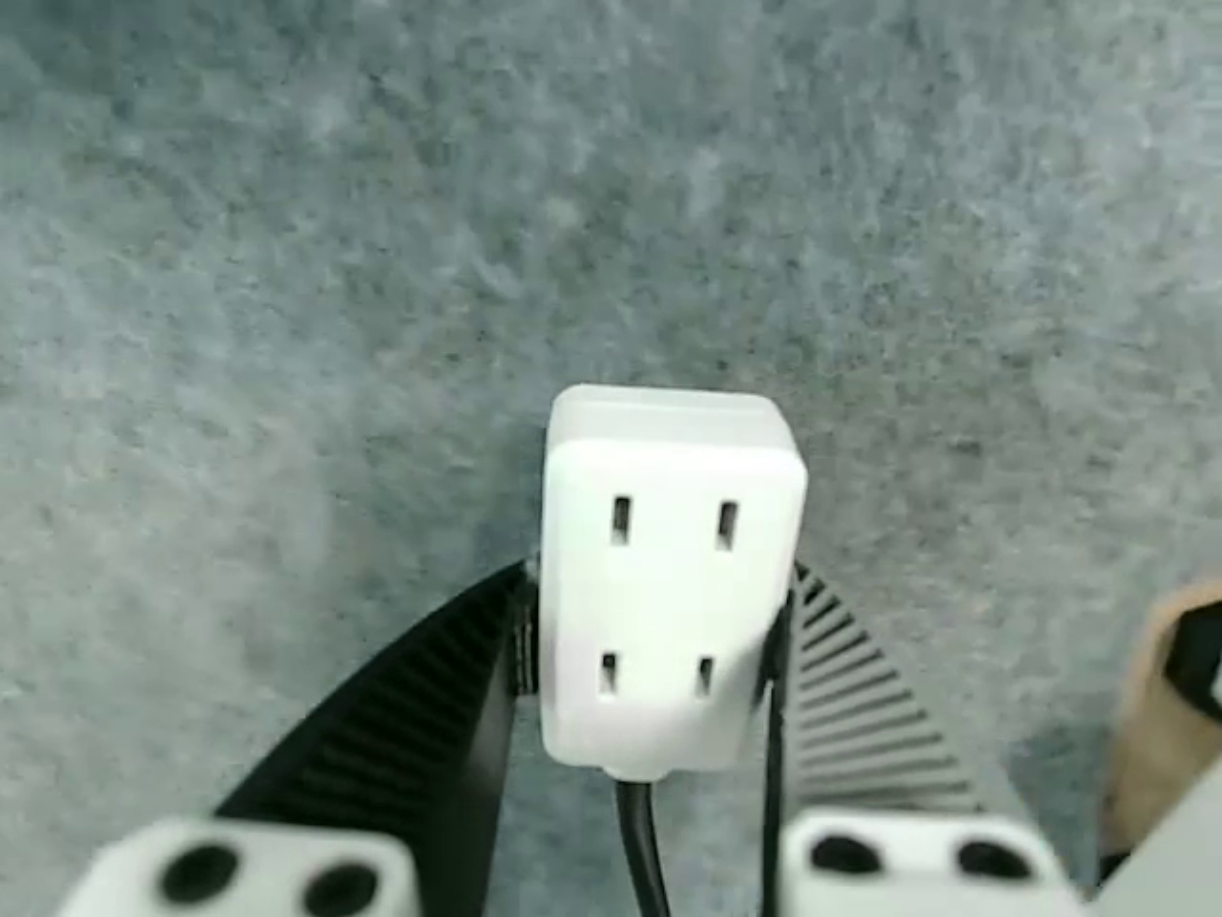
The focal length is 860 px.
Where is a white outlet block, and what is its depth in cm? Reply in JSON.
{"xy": [669, 478], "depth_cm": 10.6}
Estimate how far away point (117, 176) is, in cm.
14.3
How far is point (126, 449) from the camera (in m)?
0.163
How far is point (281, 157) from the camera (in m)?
0.137
